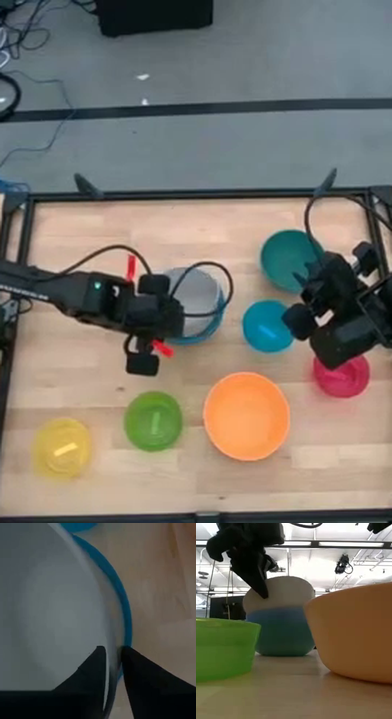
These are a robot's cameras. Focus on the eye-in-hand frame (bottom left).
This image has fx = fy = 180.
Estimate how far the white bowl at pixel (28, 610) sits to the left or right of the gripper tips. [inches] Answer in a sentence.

Seen from the wrist camera, the white bowl at pixel (28, 610) is offset from the fingertips by 3.1 in to the left.

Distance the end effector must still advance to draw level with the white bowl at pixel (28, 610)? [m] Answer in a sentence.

The along-axis distance from the fingertips to the white bowl at pixel (28, 610) works out to 0.064 m.

